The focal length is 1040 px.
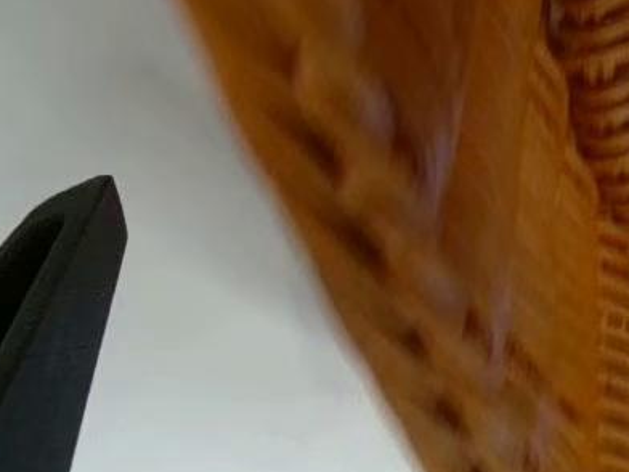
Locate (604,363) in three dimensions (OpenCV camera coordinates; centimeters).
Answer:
(5.3, 2.3, 18.2)

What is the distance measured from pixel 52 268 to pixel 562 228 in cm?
9.9

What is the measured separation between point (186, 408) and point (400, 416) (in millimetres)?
129

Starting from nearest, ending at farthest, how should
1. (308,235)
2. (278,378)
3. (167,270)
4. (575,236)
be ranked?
(308,235), (575,236), (167,270), (278,378)

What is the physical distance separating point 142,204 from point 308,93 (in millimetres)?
120

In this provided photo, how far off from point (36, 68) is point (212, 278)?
0.055 meters

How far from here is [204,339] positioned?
0.740ft

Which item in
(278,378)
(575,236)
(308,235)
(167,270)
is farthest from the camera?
(278,378)

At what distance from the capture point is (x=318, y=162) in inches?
3.71

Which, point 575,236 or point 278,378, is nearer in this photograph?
point 575,236

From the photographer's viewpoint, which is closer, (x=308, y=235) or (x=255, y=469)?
(x=308, y=235)

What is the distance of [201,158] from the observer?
199 mm

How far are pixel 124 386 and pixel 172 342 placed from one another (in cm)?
1.6

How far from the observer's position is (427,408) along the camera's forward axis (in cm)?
11.4

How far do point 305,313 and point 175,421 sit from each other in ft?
0.137

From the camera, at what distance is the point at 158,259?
21.3cm

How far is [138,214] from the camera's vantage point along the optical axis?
0.675ft

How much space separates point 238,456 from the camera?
249mm

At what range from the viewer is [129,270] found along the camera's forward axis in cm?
21.4

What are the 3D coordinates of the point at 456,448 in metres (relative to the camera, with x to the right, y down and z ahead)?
(0.017, 0.025, 0.118)

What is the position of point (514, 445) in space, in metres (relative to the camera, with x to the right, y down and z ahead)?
(0.024, 0.025, 0.120)

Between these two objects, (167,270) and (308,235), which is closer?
(308,235)

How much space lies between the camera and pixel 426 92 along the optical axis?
0.344ft
